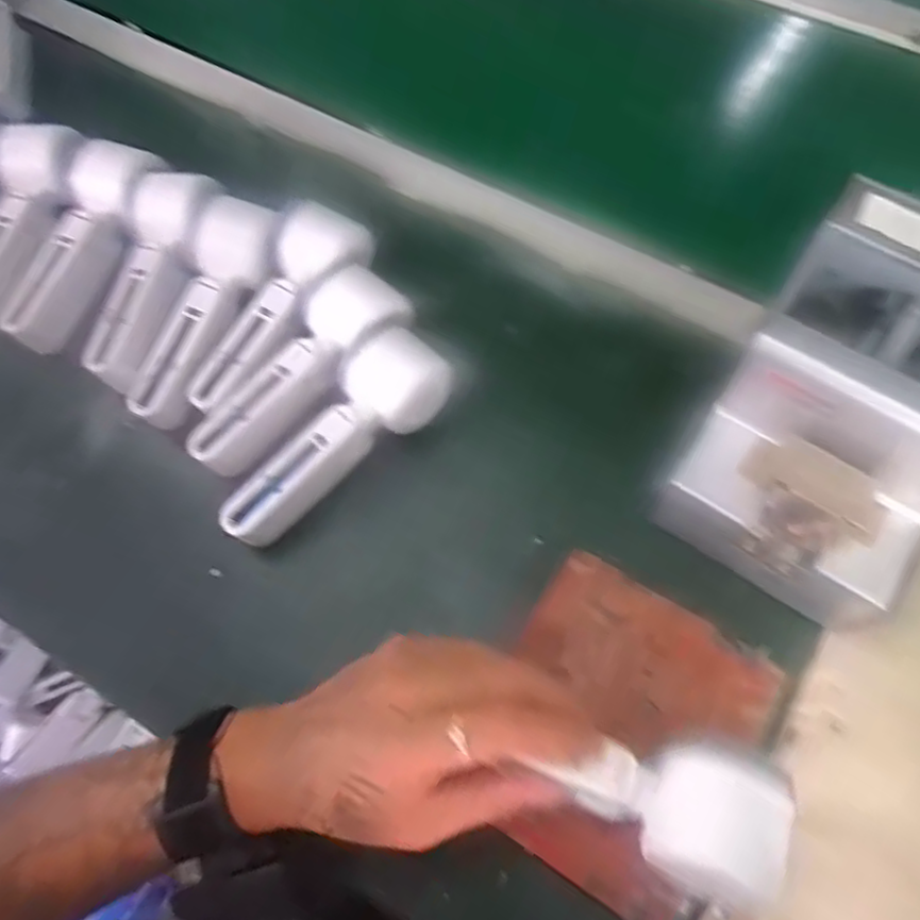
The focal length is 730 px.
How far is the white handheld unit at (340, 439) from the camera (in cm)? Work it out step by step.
Edge pixels: (429, 344), (252, 546)
True span ≈ 16.9 cm
Span in pixels = √((429 − 252)² + (546 − 344)²) = 269 px
Depth = focal length × true span / span in pixels = 730 × 16.9 / 269 = 45.9 cm
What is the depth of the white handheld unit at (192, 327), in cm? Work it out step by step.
Edge pixels: (251, 202), (159, 427)
True span ≈ 16.3 cm
Span in pixels = √((251 − 159)² + (427 − 202)²) = 243 px
Depth = focal length × true span / span in pixels = 730 × 16.3 / 243 = 49.0 cm
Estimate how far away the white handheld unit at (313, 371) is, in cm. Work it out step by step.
Edge pixels: (197, 460), (385, 282)
True span ≈ 17.1 cm
Span in pixels = √((385 − 197)² + (460 − 282)²) = 259 px
Depth = focal length × true span / span in pixels = 730 × 17.1 / 259 = 48.2 cm
